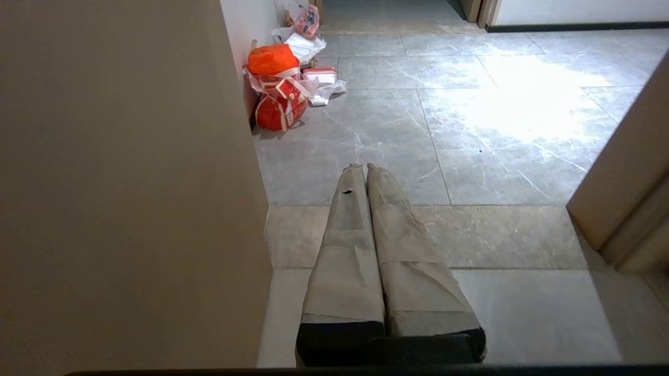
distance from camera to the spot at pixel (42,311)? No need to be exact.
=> approx. 24 cm
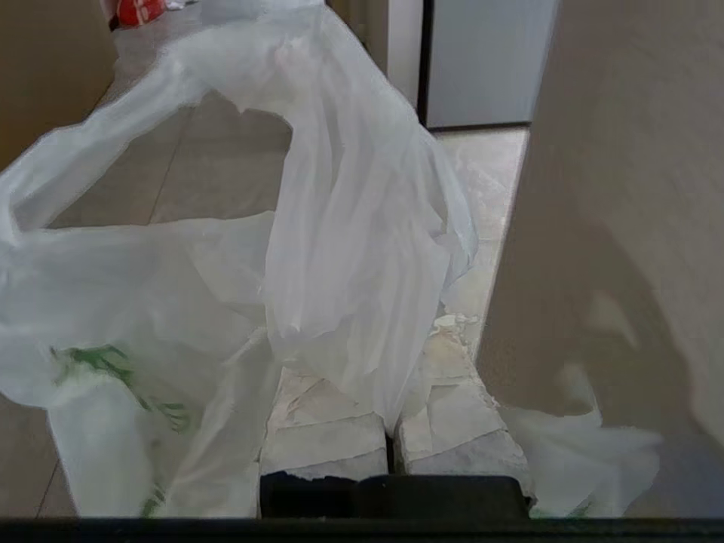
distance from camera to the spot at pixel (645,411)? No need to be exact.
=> approx. 23 cm
